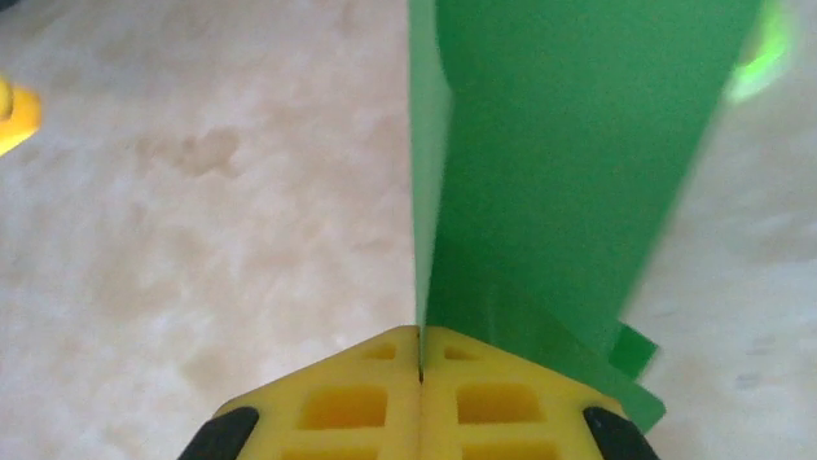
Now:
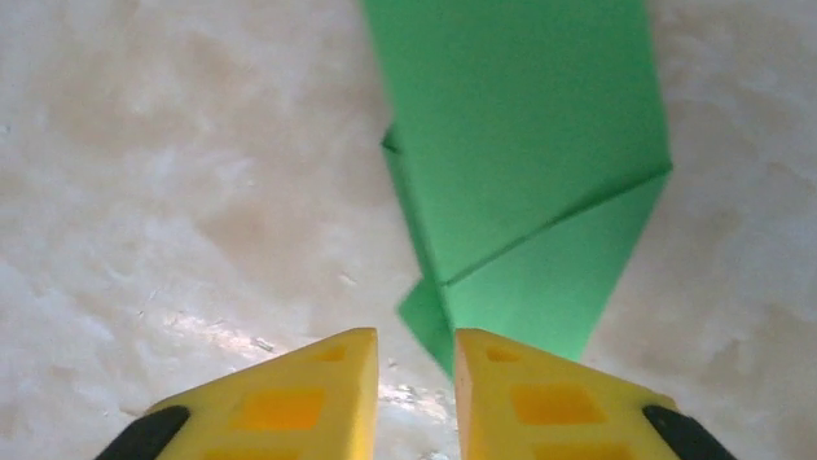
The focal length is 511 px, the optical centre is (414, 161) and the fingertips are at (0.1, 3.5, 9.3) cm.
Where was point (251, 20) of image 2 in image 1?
[212, 211]
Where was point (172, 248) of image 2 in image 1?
[164, 388]
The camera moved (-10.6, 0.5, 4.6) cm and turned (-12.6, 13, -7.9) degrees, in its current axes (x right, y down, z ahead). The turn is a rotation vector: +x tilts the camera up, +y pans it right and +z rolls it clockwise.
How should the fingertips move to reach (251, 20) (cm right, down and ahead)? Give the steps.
In image 1: (212, 211)
Lens distortion: small
Corrected for the turn = (212, 211) rotated by (12.6, -13, 7.9) degrees = (61, 56)
Parallax in x = 61 - 251 = -190 px
Pixels from centre = 61 - 414 = -353 px
Depth = (focal length * move right - pixels from centre * move ahead) / parallax = (511 * (-10.6) - (-353) * 4.6) / (-190) = (-5416.6 - (-1623.8)) / (-190) = -3792.8 / (-190) = 20.0 cm
Right of the camera = (x - centre x) * depth / focal length = (251 - 414) * 20.0 / 511 = -6.4 cm
Down from the camera = (y - centre y) * depth / focal length = (20 - 161) * 20.0 / 511 = -5.5 cm
From the fingertips = (right, down, depth) - fingertips = (-6.4, -5.5, 20.0) - (0.1, 3.5, 9.3) = (-6.5, -9.0, 10.7) cm
Would closing now pinch that exact spot? no
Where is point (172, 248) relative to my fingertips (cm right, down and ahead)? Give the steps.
In image 1: (164, 388)
Lens distortion: small
Corrected for the turn = (164, 388) rotated by (12.6, -13, 7.9) degrees = (-1, 241)
Parallax in x = -1 - 172 = -173 px
Pixels from centre = -1 - 414 = -415 px
Depth = (focal length * move right - pixels from centre * move ahead) / parallax = (511 * (-10.6) - (-415) * 4.6) / (-173) = (-5416.6 - (-1909)) / (-173) = -3507.6 / (-173) = 20.3 cm
Right of the camera = (x - centre x) * depth / focal length = (172 - 414) * 20.3 / 511 = -9.6 cm
Down from the camera = (y - centre y) * depth / focal length = (248 - 161) * 20.3 / 511 = 3.5 cm
From the fingertips = (right, down, depth) - fingertips = (-9.6, 3.5, 20.3) - (0.1, 3.5, 9.3) = (-9.7, 0.0, 11.0) cm
Would closing now pinch that exact spot? no
